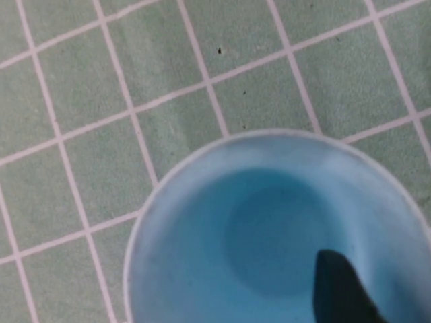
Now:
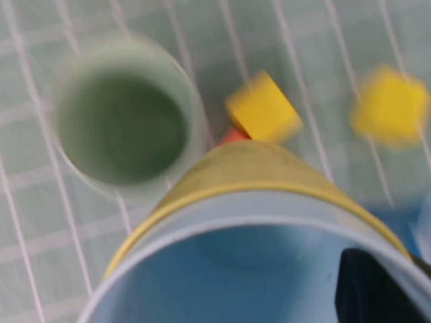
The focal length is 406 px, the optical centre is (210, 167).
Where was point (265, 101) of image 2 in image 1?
out of view
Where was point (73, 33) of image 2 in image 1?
out of view
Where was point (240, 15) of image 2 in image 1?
out of view
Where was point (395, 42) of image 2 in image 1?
out of view
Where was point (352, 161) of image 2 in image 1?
out of view
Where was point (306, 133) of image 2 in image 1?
out of view
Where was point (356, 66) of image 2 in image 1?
out of view
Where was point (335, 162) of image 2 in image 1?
out of view
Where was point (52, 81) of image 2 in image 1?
out of view
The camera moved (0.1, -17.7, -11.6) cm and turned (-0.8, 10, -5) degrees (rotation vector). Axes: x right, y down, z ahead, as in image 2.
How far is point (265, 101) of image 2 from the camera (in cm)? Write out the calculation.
Match in image 1: out of view, so can't triangulate
Estimated depth ≈ 30.0 cm
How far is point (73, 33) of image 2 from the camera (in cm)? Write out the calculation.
Match in image 1: out of view, so can't triangulate
Estimated depth ≈ 32.0 cm
